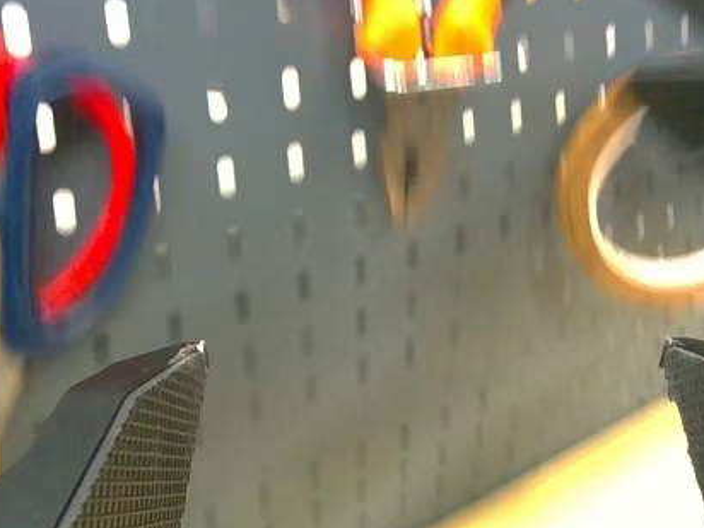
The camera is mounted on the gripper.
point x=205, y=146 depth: 0.19 m
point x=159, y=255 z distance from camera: 0.20 m
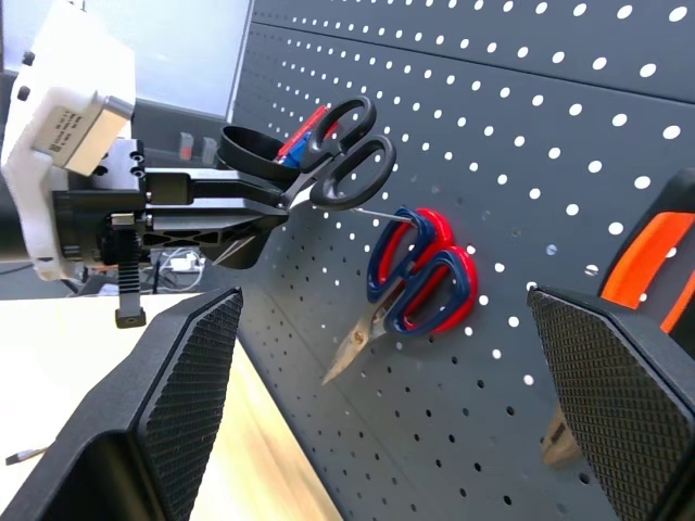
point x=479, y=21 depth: 0.27 m
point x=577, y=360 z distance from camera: 0.09 m
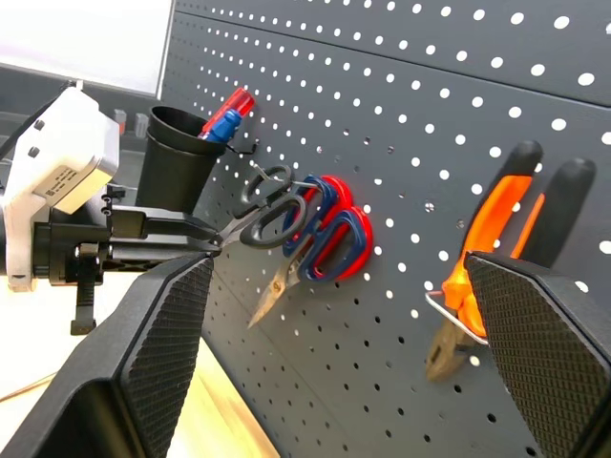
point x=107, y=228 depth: 0.22 m
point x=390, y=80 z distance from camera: 0.27 m
